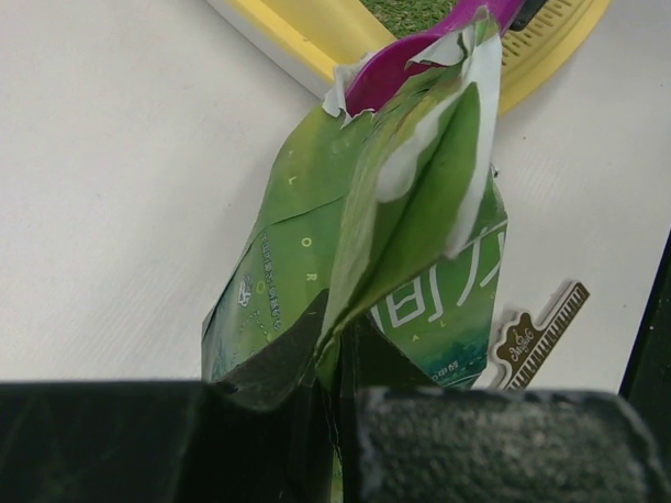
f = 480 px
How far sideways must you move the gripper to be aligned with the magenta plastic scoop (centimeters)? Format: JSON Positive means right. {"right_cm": 1.3}
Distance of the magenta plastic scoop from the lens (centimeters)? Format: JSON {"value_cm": 20.3}
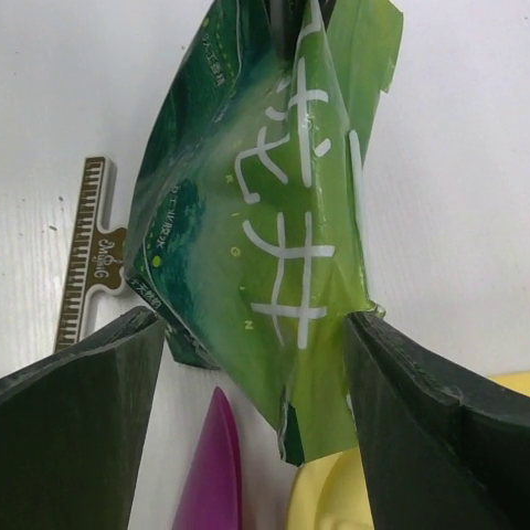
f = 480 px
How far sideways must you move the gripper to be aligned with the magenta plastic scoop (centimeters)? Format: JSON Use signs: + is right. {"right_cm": -2.5}
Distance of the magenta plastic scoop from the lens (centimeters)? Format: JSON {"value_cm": 25.8}
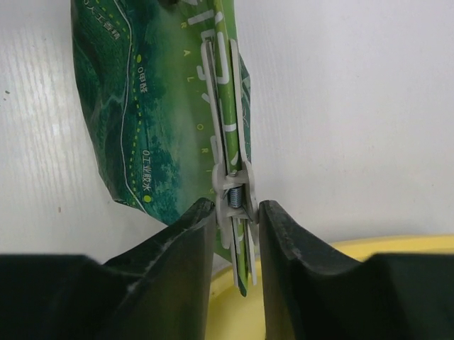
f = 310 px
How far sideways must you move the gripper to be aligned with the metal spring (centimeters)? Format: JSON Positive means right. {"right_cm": -0.1}
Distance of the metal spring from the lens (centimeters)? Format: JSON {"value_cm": 14.5}
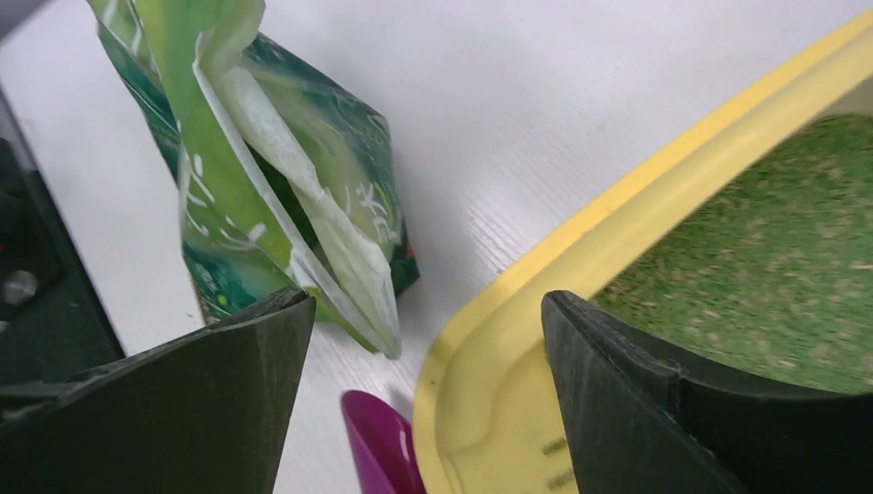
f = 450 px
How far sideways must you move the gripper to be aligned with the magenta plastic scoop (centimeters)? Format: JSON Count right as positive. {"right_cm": -3.0}
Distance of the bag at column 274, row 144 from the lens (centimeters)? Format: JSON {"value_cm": 14.9}
